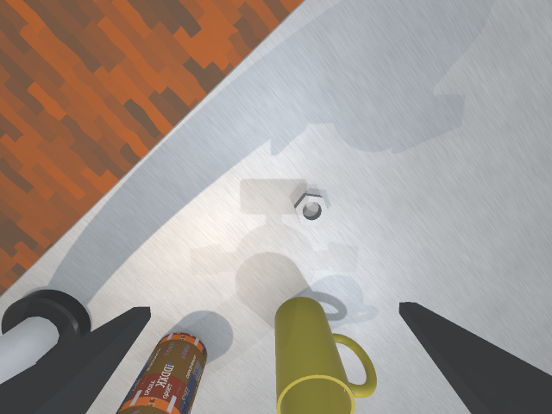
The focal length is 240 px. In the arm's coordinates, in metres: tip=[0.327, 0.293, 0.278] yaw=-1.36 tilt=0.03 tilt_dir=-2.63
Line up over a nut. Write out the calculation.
Nut: pixel (316, 216)
Where the gripper would land: (272, 213)
Error right in the picture ≈ 0.050 m
Error up in the picture ≈ -0.001 m
Picture right, in the arm's axes = (cos(yaw), sin(yaw)) = (cos(-1.36), sin(-1.36)) = (0.209, -0.978)
Picture up, in the arm's axes = (-sin(yaw), cos(yaw)) = (0.978, 0.209)
Move = error right × picture right + error up × picture up = 0.050 × (0.209, -0.978) + (-0.001) × (0.978, 0.209) = (0.009, -0.049) m
New position = tip + move = (0.327, 0.293) + (0.009, -0.049) = (0.336, 0.244) m
Distance to move = √(0.009² + (-0.049)²) = 0.050 m
Lined up already (within 0.02 m)? 0.050 ≥ 0.02, so no
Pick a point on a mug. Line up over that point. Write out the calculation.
Mug: pixel (313, 359)
Where the gripper would land: (272, 213)
Error right in the picture ≈ 0.033 m
Error up in the picture ≈ -0.107 m
Picture right, in the arm's axes = (cos(yaw), sin(yaw)) = (cos(-1.36), sin(-1.36)) = (0.209, -0.978)
Picture up, in the arm's axes = (-sin(yaw), cos(yaw)) = (0.978, 0.209)
Move = error right × picture right + error up × picture up = 0.033 × (0.209, -0.978) + (-0.107) × (0.978, 0.209) = (-0.098, -0.055) m
New position = tip + move = (0.327, 0.293) + (-0.098, -0.055) = (0.229, 0.238) m
Distance to move = √((-0.098)² + (-0.055)²) = 0.112 m
Lined up already (within 0.02 m)? 0.112 ≥ 0.02, so no
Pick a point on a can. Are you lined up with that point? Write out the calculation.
Can: pixel (168, 377)
Where the gripper would land: (272, 213)
Error right in the picture ≈ -0.107 m
Error up in the picture ≈ -0.152 m
Picture right, in the arm's axes = (cos(yaw), sin(yaw)) = (cos(-1.36), sin(-1.36)) = (0.209, -0.978)
Picture up, in the arm's axes = (-sin(yaw), cos(yaw)) = (0.978, 0.209)
Move = error right × picture right + error up × picture up = -0.107 × (0.209, -0.978) + (-0.152) × (0.978, 0.209) = (-0.171, 0.073) m
New position = tip + move = (0.327, 0.293) + (-0.171, 0.073) = (0.156, 0.366) m
Distance to move = √((-0.171)² + 0.073²) = 0.186 m
Lined up (within 0.02 m)? 0.186 ≥ 0.02, so no
